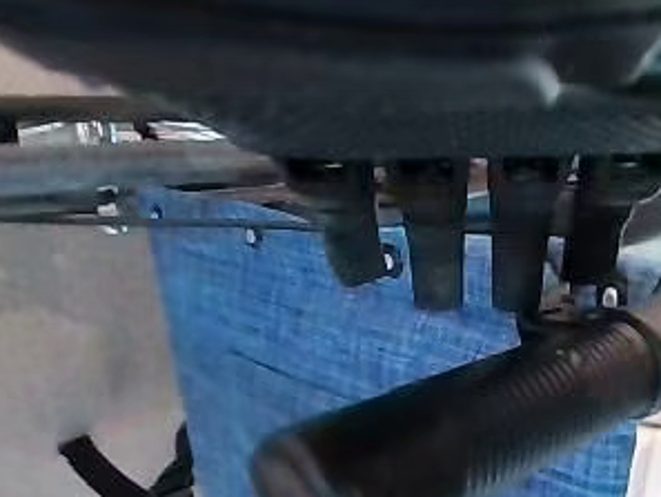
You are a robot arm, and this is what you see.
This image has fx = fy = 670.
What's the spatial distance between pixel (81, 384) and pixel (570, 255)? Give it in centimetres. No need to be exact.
~78 cm
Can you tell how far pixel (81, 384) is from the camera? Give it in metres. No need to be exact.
~0.84 m
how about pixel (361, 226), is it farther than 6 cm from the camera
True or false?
true
